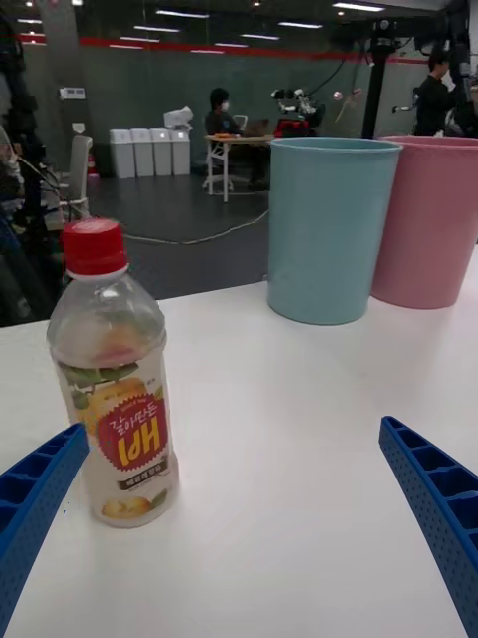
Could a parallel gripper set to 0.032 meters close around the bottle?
nope

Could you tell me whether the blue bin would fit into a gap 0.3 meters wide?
yep

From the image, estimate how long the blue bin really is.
0.267 meters

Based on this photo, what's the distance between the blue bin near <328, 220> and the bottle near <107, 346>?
0.337 meters

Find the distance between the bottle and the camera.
0.205 meters

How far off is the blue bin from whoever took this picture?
0.460 meters

